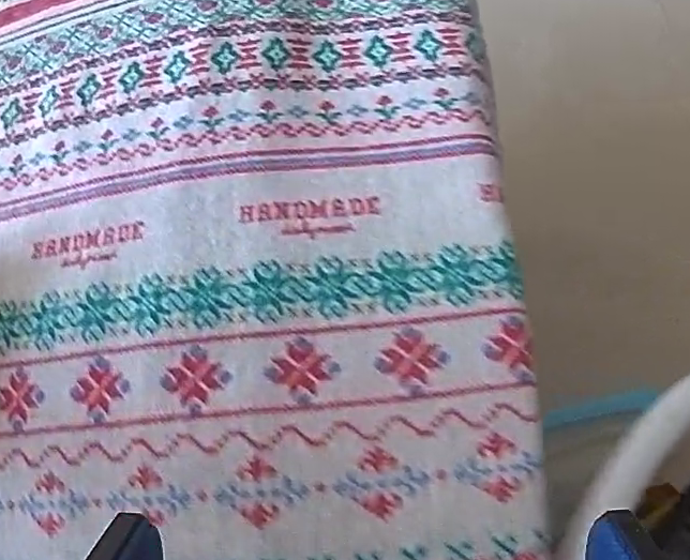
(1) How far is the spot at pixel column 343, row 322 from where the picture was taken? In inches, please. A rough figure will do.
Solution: 7 in, roughly.
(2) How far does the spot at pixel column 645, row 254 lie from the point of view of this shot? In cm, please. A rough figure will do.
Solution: 52 cm from the camera.
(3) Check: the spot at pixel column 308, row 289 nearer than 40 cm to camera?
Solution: yes
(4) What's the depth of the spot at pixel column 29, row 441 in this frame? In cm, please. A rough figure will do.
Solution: Looks like 17 cm.
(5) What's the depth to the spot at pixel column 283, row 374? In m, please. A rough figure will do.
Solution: The camera is 0.17 m from the spot at pixel column 283, row 374.
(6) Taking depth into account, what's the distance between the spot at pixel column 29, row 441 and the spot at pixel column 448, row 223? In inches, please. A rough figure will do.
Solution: 5 in or so.
